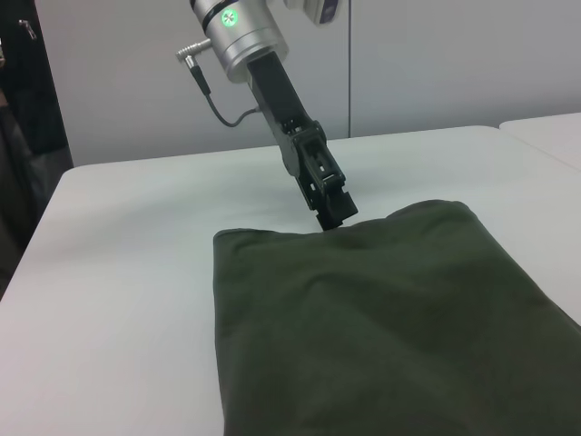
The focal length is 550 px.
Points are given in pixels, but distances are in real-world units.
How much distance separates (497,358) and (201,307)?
21.0 cm

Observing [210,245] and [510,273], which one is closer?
[510,273]

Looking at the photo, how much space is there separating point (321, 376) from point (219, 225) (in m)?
0.245

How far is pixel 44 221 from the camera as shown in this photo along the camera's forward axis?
0.566 meters

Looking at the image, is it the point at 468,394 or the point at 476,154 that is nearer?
the point at 468,394

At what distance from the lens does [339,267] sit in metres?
0.443

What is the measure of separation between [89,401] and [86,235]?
23.5 centimetres

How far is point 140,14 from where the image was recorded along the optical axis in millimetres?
697

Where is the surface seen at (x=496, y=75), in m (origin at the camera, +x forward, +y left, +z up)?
(0.818, -0.295, 0.212)

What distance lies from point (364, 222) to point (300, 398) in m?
0.226

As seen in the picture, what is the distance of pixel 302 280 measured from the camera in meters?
0.428

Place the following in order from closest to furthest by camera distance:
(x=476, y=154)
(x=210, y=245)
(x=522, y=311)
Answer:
1. (x=522, y=311)
2. (x=210, y=245)
3. (x=476, y=154)

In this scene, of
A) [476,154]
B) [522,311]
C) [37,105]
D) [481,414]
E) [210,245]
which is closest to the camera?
[481,414]

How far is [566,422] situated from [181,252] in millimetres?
328

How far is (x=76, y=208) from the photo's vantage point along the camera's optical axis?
593 millimetres

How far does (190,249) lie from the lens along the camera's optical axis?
0.500 metres

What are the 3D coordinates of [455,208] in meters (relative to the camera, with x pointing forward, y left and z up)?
(0.521, -0.150, 0.011)

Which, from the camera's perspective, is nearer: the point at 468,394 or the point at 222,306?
the point at 468,394

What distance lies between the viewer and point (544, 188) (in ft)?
1.929

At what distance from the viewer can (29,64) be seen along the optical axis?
97.1 cm

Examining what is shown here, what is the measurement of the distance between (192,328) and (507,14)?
2.126 ft

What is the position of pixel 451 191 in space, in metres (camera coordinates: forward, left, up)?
(0.594, -0.168, 0.031)

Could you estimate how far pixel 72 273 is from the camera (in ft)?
1.541
